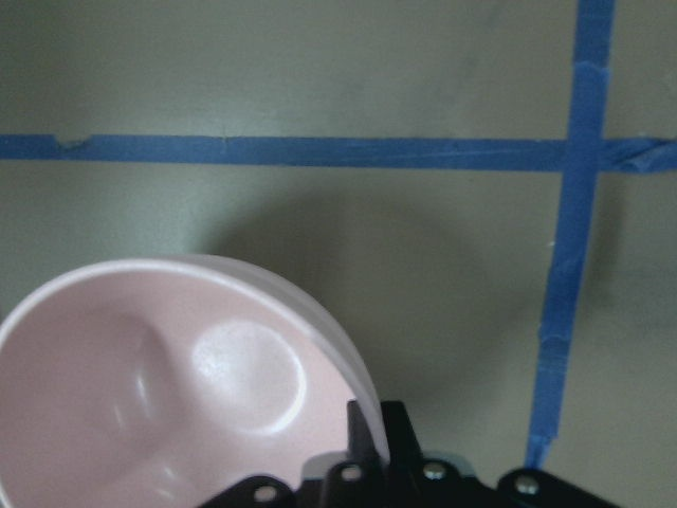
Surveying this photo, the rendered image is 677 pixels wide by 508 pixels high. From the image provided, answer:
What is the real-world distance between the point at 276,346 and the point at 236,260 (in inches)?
1.40

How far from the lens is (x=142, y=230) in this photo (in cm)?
19.3

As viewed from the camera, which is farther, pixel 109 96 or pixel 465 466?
pixel 109 96

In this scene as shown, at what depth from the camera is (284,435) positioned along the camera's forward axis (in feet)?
0.622

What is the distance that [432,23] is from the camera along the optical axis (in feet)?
0.492

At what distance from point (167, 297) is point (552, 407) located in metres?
0.144

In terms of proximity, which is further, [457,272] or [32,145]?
[32,145]

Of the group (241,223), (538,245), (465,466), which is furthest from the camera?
(241,223)

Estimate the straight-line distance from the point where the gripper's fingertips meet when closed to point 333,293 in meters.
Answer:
0.051

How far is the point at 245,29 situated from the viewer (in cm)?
16.2

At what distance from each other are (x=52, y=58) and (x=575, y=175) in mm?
188

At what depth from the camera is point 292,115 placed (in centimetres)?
16.7

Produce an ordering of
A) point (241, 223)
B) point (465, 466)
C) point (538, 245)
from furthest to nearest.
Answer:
1. point (241, 223)
2. point (538, 245)
3. point (465, 466)

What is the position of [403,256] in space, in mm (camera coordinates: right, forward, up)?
(22, 173, 0)

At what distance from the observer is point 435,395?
0.185 metres

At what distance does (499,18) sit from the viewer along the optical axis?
14.6 cm

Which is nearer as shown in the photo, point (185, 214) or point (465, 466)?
point (465, 466)

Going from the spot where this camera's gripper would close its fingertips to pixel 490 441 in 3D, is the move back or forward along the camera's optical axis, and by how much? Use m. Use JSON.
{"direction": "forward", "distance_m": 0.025}

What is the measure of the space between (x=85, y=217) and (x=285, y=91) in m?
0.098

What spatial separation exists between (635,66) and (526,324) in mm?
86

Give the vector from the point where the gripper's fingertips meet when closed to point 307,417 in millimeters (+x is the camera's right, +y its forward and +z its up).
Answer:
(-24, 25, -3)

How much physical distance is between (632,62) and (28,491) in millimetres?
226

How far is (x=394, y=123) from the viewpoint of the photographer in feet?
0.527

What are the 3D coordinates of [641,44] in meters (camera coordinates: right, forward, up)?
(0.086, 0.140, 0.060)

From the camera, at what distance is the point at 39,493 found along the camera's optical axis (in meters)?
0.159

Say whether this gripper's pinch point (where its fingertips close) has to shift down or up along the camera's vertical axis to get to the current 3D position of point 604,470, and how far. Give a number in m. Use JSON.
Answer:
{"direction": "down", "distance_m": 0.021}

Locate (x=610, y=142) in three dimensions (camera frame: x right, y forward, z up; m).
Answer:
(0.082, 0.148, 0.034)
